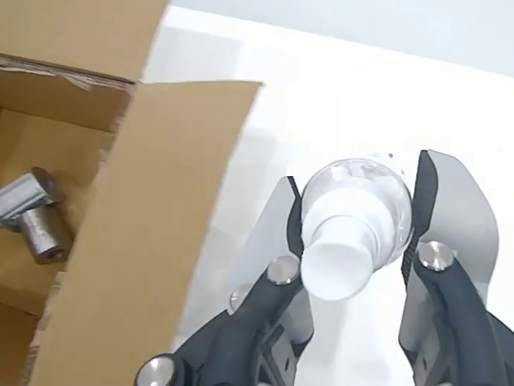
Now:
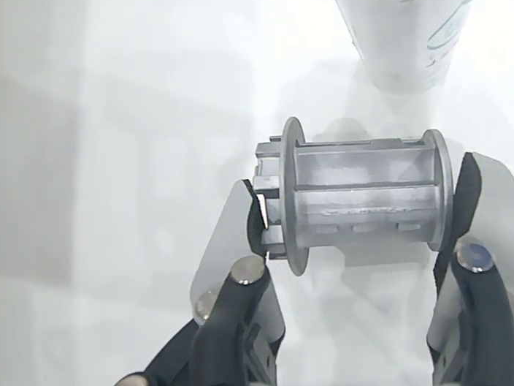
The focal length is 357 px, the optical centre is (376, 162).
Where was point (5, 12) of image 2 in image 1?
[225, 202]
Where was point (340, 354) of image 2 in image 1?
out of view
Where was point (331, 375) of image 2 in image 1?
out of view
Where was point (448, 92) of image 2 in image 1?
hidden
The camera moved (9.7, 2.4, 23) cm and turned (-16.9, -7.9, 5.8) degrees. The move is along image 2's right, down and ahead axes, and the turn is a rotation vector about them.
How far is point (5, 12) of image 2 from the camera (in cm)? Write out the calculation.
In image 1: (225, 202)
Lens distortion: too large to triangulate
Depth by eye ~ 18.4 cm
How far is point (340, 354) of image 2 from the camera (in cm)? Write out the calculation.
In image 1: out of view, so can't triangulate
Depth by eye ~ 16.9 cm
